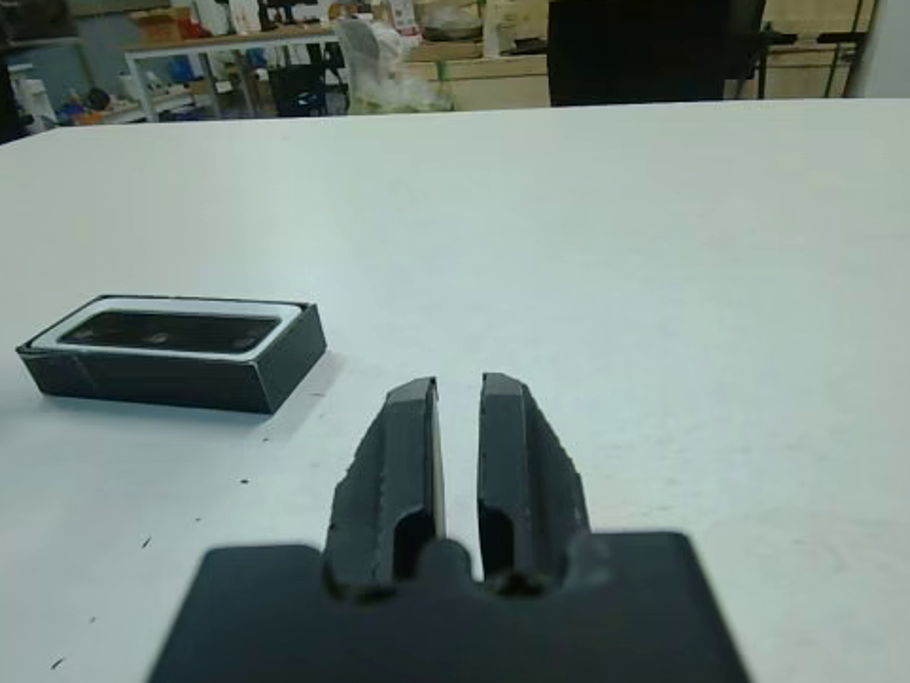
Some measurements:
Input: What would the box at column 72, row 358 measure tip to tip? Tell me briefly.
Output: My estimate is 112 millimetres.
